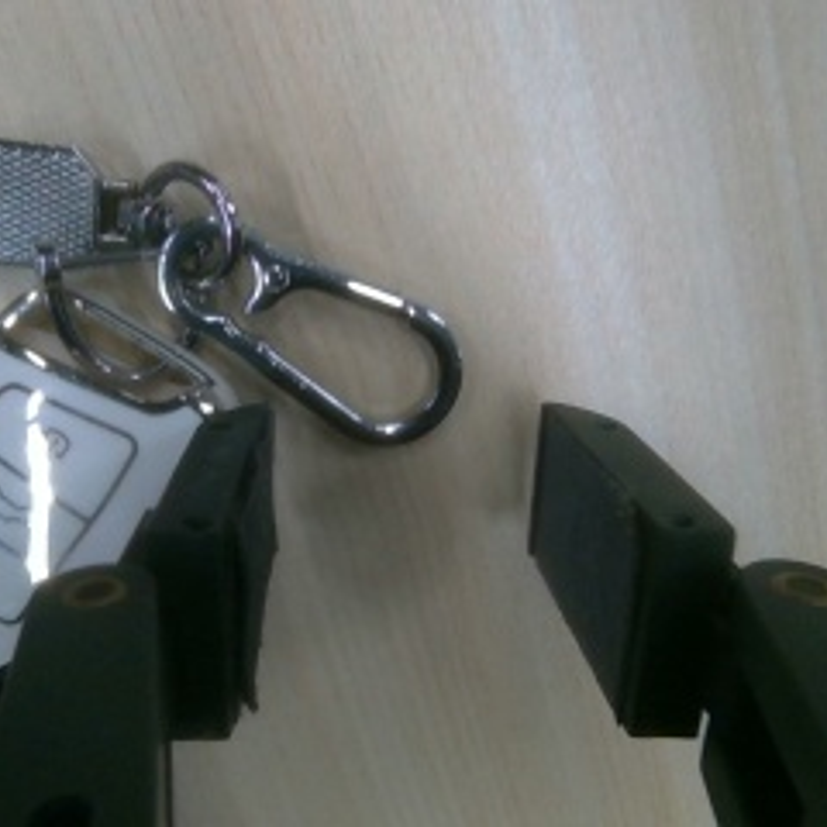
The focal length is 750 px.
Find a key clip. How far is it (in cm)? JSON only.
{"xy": [284, 273], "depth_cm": 11.2}
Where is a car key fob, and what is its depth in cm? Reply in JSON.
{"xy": [12, 491], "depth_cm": 11.7}
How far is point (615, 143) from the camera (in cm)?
10.8
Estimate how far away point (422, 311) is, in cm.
11.3
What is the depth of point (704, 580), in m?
0.070
